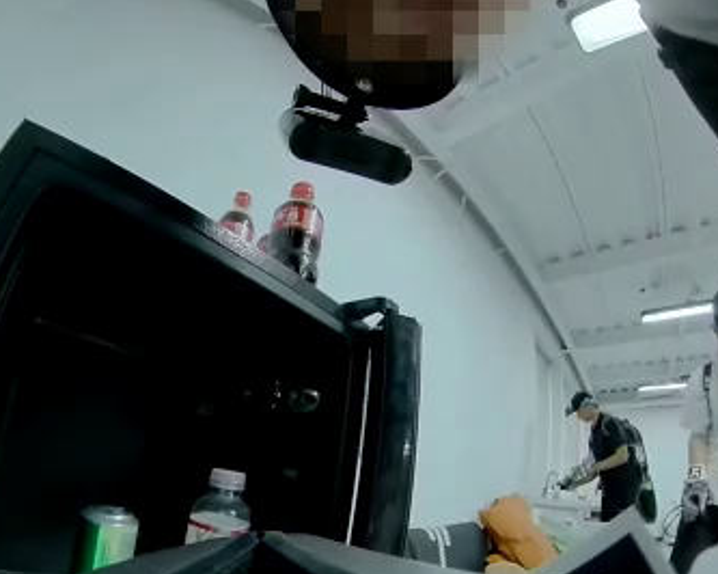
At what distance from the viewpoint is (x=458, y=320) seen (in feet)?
6.189

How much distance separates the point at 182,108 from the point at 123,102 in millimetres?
190

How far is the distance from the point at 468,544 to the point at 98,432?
171.2 centimetres

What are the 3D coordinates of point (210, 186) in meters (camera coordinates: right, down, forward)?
(-0.420, -0.318, 0.910)

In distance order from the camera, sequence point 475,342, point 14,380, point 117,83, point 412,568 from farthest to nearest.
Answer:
point 475,342 → point 117,83 → point 14,380 → point 412,568

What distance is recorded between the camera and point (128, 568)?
0.160ft

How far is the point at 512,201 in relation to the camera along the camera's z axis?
256.9cm

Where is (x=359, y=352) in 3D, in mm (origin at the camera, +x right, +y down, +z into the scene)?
(2, 70, 354)

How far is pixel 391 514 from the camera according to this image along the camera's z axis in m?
0.256

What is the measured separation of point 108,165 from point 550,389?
478.7 cm

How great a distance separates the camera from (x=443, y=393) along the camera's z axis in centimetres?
157.6

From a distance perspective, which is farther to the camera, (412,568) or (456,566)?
(456,566)

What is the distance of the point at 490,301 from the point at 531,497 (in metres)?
1.750

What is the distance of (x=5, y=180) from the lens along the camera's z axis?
0.115 m

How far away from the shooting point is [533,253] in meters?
3.047

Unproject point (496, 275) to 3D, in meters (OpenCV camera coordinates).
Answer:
(1.086, -0.118, 2.682)

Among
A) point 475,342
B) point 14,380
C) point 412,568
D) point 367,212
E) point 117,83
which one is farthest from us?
point 475,342

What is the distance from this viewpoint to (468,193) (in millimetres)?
2291

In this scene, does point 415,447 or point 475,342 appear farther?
point 475,342

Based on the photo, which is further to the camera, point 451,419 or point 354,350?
point 451,419

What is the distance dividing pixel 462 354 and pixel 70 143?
1.901 metres

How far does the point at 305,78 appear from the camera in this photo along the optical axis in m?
1.510

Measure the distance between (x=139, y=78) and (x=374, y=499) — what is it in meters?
1.256
